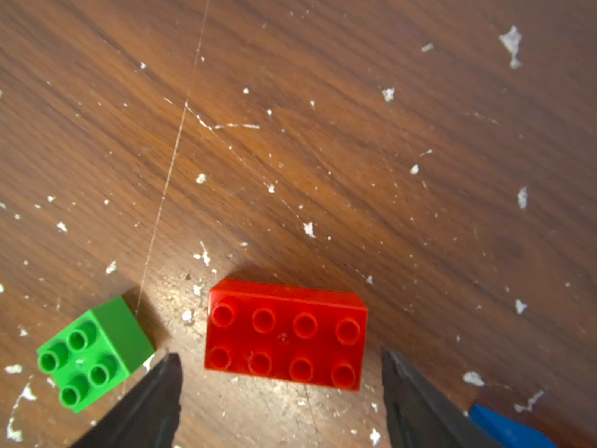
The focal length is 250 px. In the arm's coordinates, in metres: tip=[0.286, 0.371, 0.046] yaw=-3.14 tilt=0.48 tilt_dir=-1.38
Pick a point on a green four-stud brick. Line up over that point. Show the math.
Green four-stud brick: at (95, 355)
Where the gripper would land: (276, 362)
Offset right in the picture ≈ -0.077 m
Offset up in the picture ≈ -0.001 m
Picture right, in the arm's axes = (cos(yaw), sin(yaw)) = (cos(-3.14), sin(-3.14)) = (-1.000, -0.002)
Picture up, in the arm's axes = (-sin(yaw), cos(yaw)) = (0.002, -1.000)
Move = offset right × picture right + offset up × picture up = -0.077 × (-1.000, -0.002) + (-0.001) × (0.002, -1.000) = (0.077, 0.001) m
New position = tip + move = (0.286, 0.371) + (0.077, 0.001) = (0.363, 0.372) m
Distance to move = √(0.077² + 0.001²) = 0.077 m
Lined up already (within 0.02 m)? 0.077 ≥ 0.02, so no
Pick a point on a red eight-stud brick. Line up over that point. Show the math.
Red eight-stud brick: at (285, 335)
Where the gripper would land: (276, 362)
Offset right in the picture ≈ 0.003 m
Offset up in the picture ≈ 0.010 m
Picture right, in the arm's axes = (cos(yaw), sin(yaw)) = (cos(-3.14), sin(-3.14)) = (-1.000, -0.002)
Picture up, in the arm's axes = (-sin(yaw), cos(yaw)) = (0.002, -1.000)
Move = offset right × picture right + offset up × picture up = 0.003 × (-1.000, -0.002) + 0.010 × (0.002, -1.000) = (-0.003, -0.010) m
New position = tip + move = (0.286, 0.371) + (-0.003, -0.010) = (0.283, 0.361) m
Distance to move = √((-0.003)² + (-0.010)²) = 0.010 m
Lined up already (within 0.02 m)? 0.010 < 0.02, so yes
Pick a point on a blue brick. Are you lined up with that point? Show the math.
Blue brick: at (509, 428)
Where the gripper would land: (276, 362)
Offset right in the picture ≈ 0.098 m
Offset up in the picture ≈ -0.028 m
Picture right, in the arm's axes = (cos(yaw), sin(yaw)) = (cos(-3.14), sin(-3.14)) = (-1.000, -0.002)
Picture up, in the arm's axes = (-sin(yaw), cos(yaw)) = (0.002, -1.000)
Move = offset right × picture right + offset up × picture up = 0.098 × (-1.000, -0.002) + (-0.028) × (0.002, -1.000) = (-0.098, 0.028) m
New position = tip + move = (0.286, 0.371) + (-0.098, 0.028) = (0.188, 0.399) m
Distance to move = √((-0.098)² + 0.028²) = 0.102 m
Lined up (within 0.02 m)? 0.102 ≥ 0.02, so no
